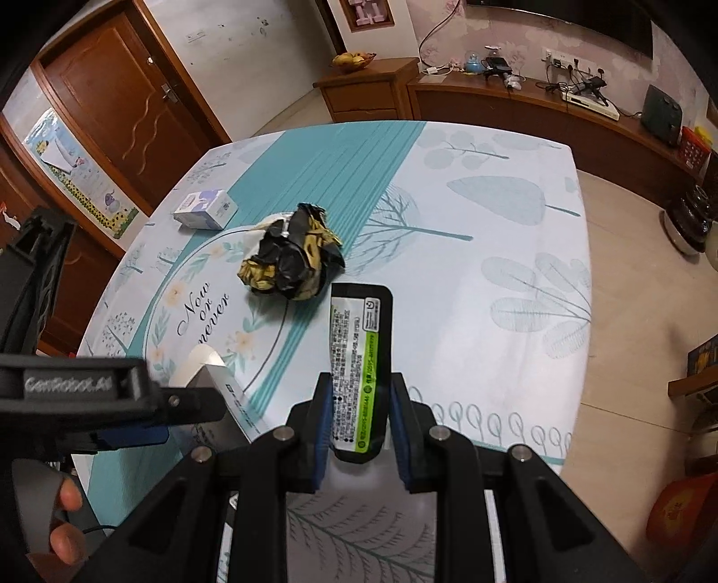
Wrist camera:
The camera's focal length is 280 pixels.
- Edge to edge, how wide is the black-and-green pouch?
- Approx. 25 mm
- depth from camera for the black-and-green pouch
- Approx. 107 mm
